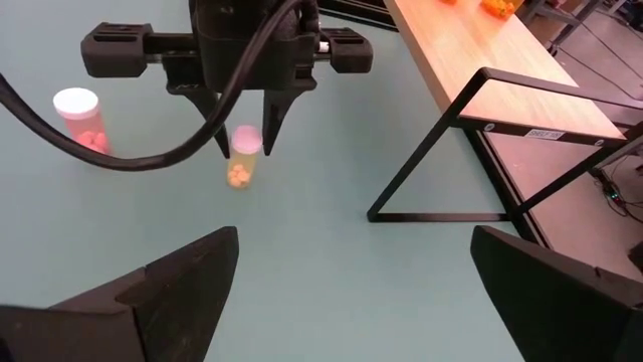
Give the depth of the pink bottle at (x=79, y=111) relative to the camera. (Unit: metres)
0.226
Give the depth of the small yellowish bottle at (x=242, y=152) relative to the camera. (Unit: metres)
0.268
Give the depth of the point at (x=362, y=324) relative to the camera. (Unit: metres)
0.265
Give the depth of the point at (x=421, y=183) relative to the camera. (Unit: metres)
0.383
Give the depth of the point at (x=108, y=194) relative to the camera. (Unit: metres)
0.257
